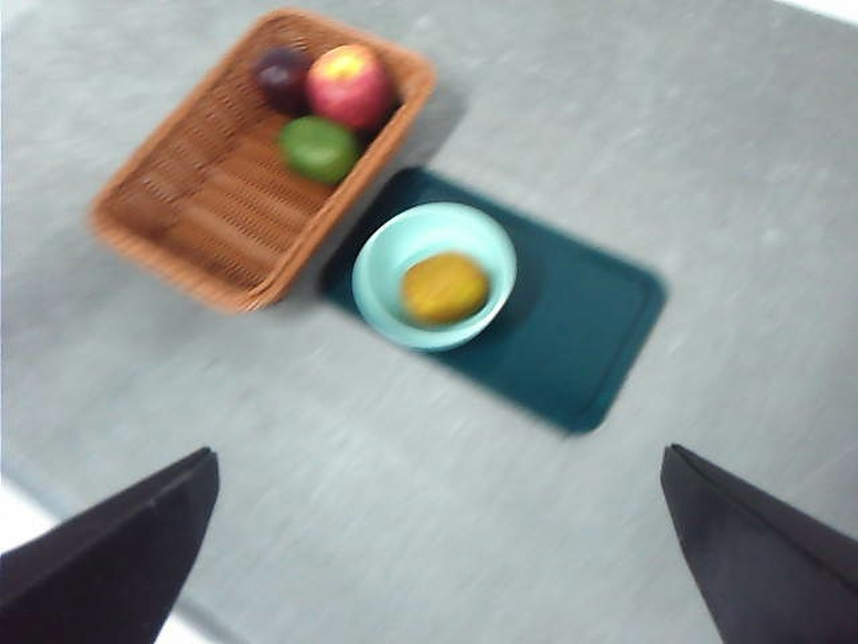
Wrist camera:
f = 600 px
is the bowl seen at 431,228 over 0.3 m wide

Nope

